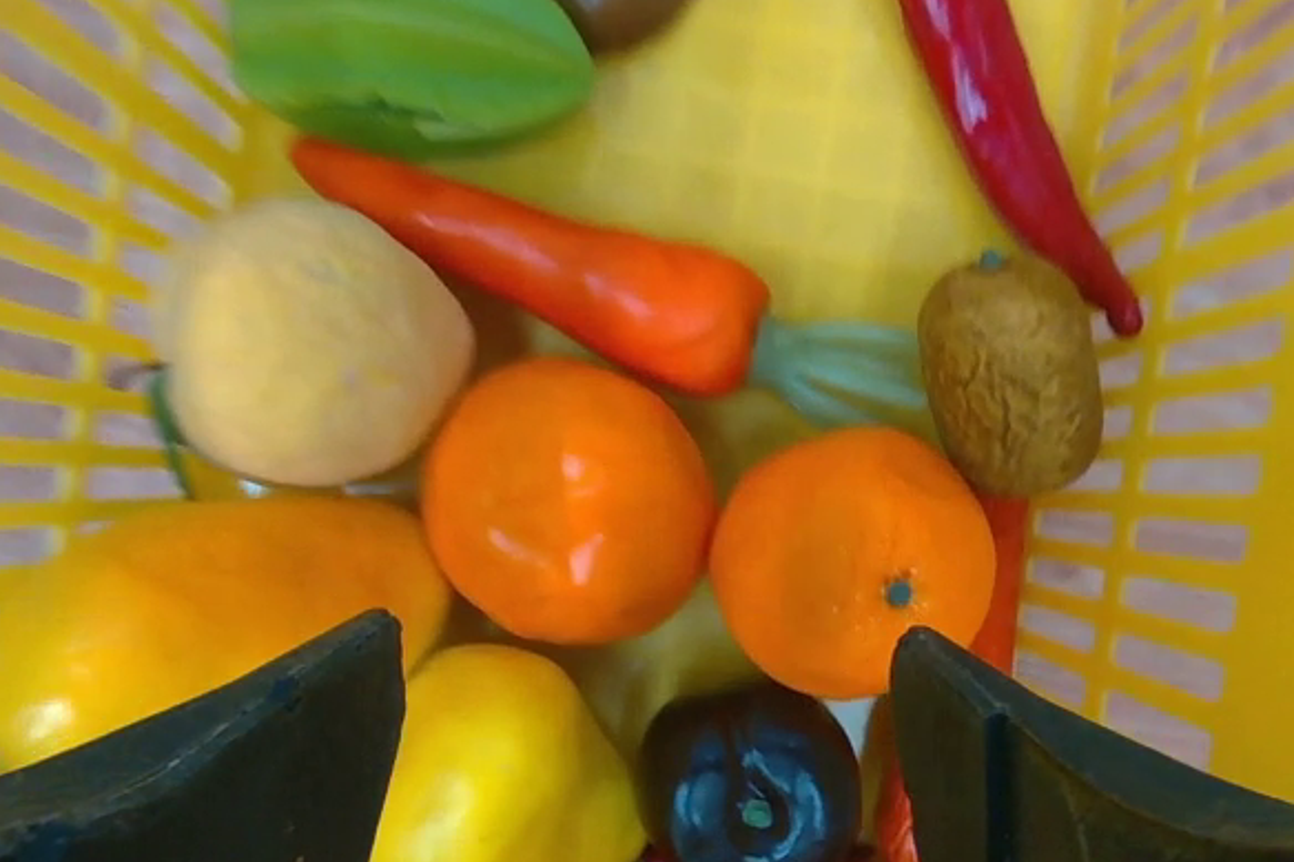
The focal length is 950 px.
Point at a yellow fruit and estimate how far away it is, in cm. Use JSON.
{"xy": [204, 586], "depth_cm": 21.3}
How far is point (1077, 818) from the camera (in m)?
0.075
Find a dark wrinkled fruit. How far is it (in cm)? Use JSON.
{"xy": [747, 752], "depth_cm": 24.9}
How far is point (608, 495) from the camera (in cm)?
24.2
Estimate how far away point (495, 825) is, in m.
0.234
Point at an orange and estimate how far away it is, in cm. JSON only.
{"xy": [851, 548], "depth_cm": 23.2}
